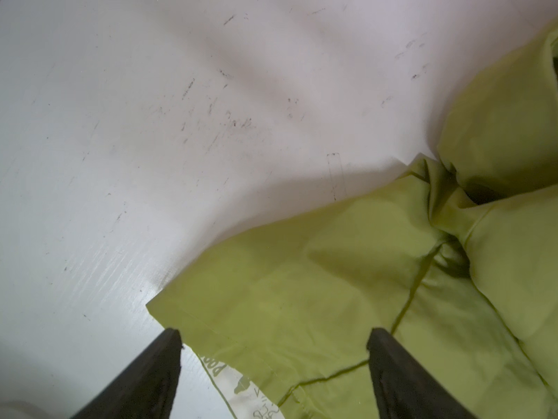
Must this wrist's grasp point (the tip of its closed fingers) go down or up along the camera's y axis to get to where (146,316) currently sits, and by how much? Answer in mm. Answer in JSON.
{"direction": "down", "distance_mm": 33}

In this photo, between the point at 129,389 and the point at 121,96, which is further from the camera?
the point at 121,96

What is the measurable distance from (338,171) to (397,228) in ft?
0.23

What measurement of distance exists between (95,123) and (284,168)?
0.16 metres

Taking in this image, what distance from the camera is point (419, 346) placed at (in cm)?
20.0

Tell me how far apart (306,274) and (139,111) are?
0.19 metres

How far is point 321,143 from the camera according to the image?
0.22m

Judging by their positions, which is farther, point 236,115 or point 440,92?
point 440,92

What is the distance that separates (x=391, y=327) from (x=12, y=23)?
0.39 meters

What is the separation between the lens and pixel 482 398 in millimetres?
200

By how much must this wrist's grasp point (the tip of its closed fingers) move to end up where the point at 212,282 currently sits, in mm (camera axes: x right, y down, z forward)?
(-52, 4, 95)

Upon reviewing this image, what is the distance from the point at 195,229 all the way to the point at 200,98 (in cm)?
10.7

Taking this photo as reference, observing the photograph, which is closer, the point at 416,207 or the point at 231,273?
the point at 231,273

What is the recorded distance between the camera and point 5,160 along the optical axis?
0.18 metres

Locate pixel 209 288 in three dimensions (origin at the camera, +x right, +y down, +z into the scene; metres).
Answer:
(-0.057, 0.060, 0.189)

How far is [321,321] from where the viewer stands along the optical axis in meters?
0.20

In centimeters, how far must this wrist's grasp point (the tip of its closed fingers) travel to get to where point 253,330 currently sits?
11.3

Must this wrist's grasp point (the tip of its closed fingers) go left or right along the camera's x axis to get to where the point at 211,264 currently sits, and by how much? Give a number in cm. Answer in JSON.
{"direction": "left", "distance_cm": 5.3}

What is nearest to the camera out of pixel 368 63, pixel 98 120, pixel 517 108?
pixel 517 108

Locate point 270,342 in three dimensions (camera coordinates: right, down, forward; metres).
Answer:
(-0.008, 0.105, 0.198)

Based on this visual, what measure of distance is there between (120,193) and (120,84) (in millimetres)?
85

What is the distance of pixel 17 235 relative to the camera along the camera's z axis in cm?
18.1

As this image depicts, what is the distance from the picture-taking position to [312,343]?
0.648 ft

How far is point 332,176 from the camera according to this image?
0.22 metres

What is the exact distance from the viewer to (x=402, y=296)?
0.683ft

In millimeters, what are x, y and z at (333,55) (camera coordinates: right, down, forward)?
(52, -136, 221)

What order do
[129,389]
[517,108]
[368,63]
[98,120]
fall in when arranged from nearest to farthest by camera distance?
1. [129,389]
2. [517,108]
3. [98,120]
4. [368,63]
